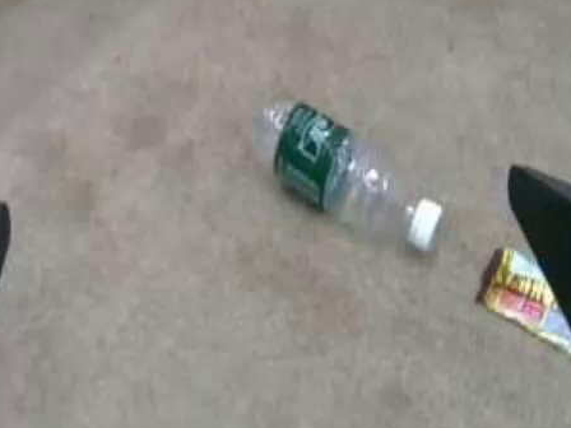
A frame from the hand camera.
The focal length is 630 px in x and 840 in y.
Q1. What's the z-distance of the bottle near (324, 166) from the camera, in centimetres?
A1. The depth of the bottle near (324, 166) is 55.5 centimetres.

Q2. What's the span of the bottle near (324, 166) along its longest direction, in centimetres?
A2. The real-world length of the bottle near (324, 166) comes to approximately 18.0 centimetres.

